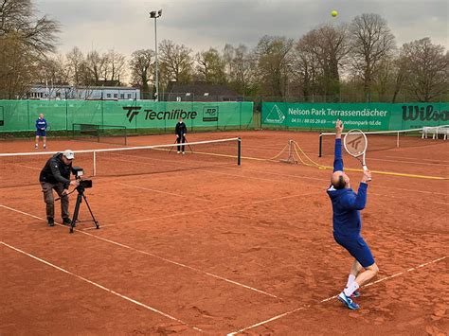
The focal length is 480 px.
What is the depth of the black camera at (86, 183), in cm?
965.6
